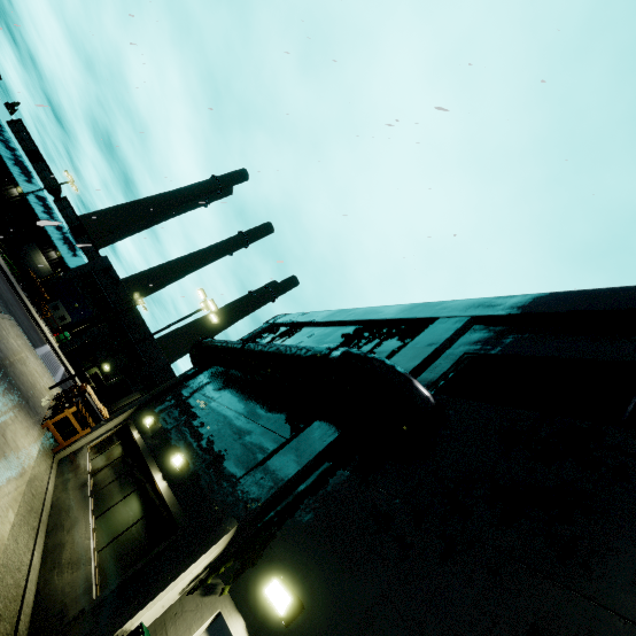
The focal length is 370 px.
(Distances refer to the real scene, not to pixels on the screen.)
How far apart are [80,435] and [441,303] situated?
555 inches

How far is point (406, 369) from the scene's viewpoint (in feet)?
26.1

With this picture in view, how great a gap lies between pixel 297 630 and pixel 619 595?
307 cm

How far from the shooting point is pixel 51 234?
4727 cm

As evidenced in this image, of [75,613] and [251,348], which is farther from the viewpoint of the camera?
[251,348]

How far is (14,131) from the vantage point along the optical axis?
172 feet

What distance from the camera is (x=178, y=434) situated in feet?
35.0

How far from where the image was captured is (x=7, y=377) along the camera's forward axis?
13.0 meters

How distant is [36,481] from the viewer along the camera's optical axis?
1018cm

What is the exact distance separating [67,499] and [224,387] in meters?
5.22

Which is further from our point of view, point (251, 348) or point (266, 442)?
point (251, 348)

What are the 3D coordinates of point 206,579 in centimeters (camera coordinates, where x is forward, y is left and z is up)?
(518, 156, -367)

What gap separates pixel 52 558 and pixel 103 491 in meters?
2.17

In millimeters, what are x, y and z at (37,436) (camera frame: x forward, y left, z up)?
(12186, 9395, -4004)

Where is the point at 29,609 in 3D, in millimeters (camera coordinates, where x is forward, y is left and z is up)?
(6187, 4870, -4928)

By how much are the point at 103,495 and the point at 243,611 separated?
22.1 ft

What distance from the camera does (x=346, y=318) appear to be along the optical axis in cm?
1330

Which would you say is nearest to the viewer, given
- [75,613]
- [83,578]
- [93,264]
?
[75,613]

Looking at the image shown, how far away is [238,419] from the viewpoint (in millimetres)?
9831

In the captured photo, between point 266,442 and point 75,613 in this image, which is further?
point 266,442

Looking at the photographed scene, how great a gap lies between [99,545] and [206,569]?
356 cm

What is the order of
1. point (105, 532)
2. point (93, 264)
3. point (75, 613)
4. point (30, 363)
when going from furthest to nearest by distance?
point (93, 264) > point (30, 363) > point (105, 532) > point (75, 613)

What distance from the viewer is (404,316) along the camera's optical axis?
35.8ft
